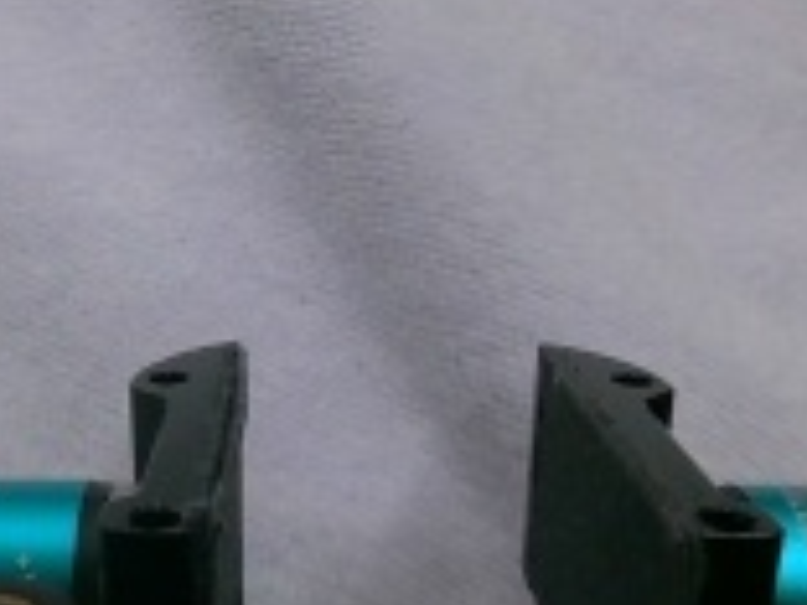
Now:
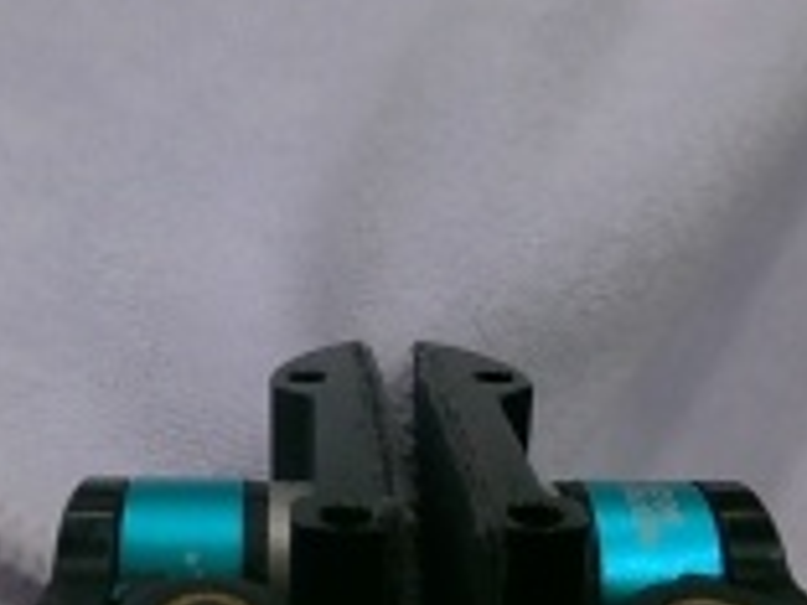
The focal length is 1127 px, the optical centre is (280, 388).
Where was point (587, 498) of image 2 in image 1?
on the gripper
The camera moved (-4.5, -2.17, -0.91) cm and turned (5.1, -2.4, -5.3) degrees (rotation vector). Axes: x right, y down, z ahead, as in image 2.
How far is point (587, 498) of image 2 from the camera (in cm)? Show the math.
Same point in image 1: it moves with the camera, so can't triangulate
Depth ≈ 8.8 cm
